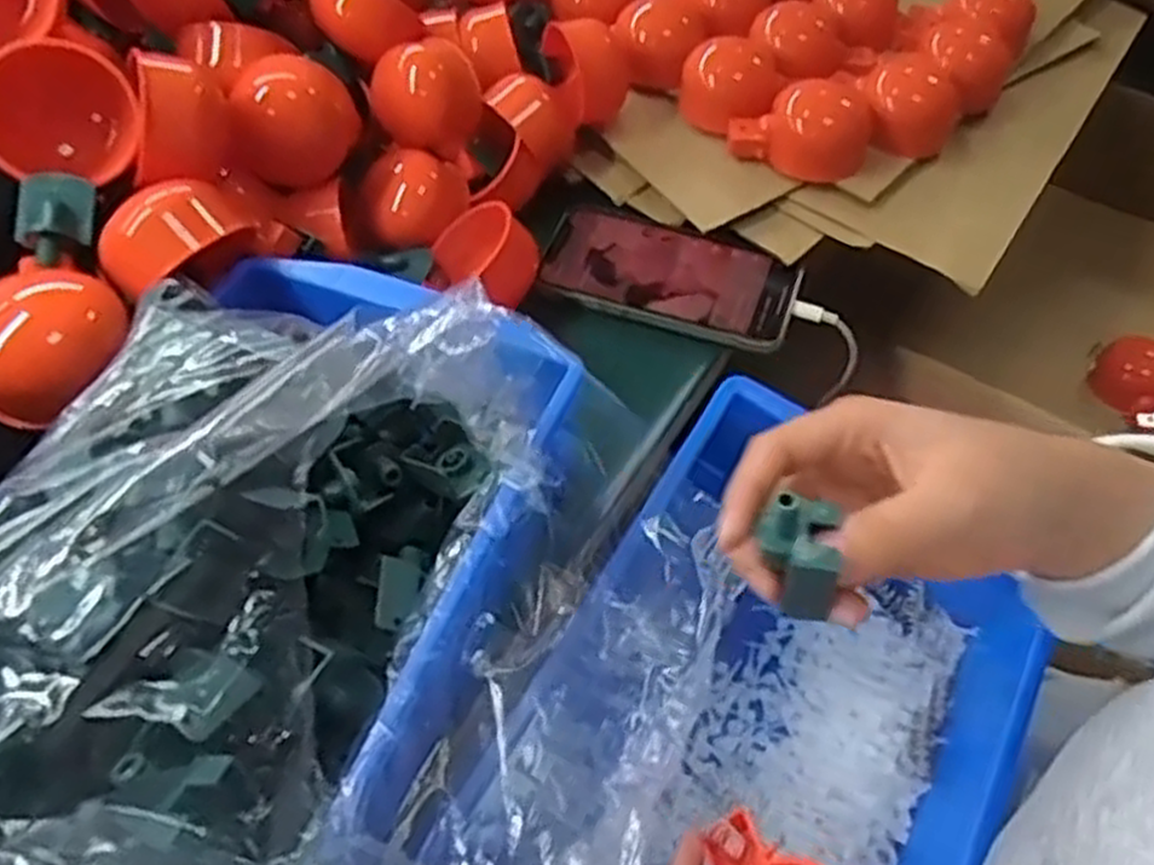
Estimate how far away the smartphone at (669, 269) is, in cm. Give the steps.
Opposite edges: (548, 243), (790, 314)
Actual size across the line of sight ≈ 14.4 cm
Size in pixels = √((790 - 548)² + (314 - 243)²) = 252 px
Focal length ≈ 900 px
Distance = focal length · actual size / size in pixels = 900 · 14.4 / 252 = 51.4 cm
